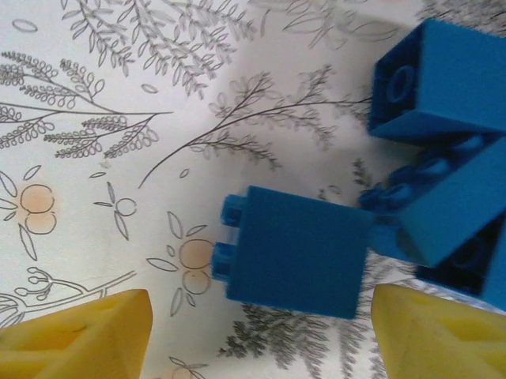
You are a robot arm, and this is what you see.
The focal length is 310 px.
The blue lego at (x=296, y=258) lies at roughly 8.5 centimetres from the camera.
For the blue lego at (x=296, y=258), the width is 3.7 centimetres.
